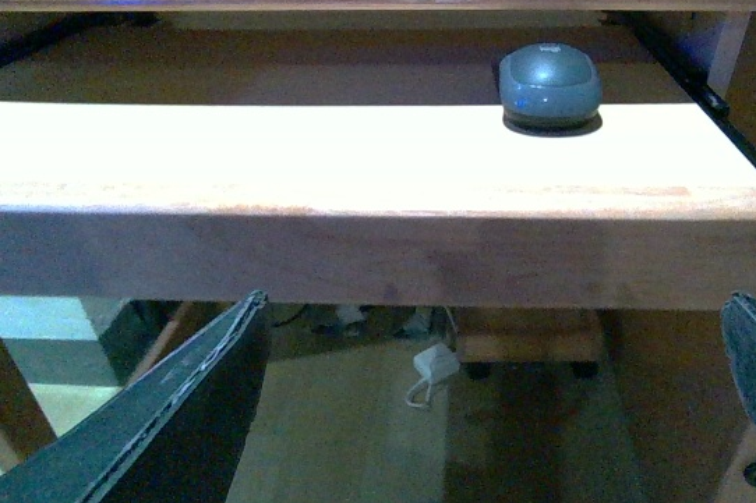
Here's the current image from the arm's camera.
[request] Edge to edge, how wide is the mouse?
[reply] 5.5 cm.
[request] How far is the mouse at (551, 85) to the pale pulled-out tray at (281, 146)?
[reply] 14.5 cm.
[request] Depth check: which is nearer the camera, the white charger or the mouse?
[reply] The mouse.
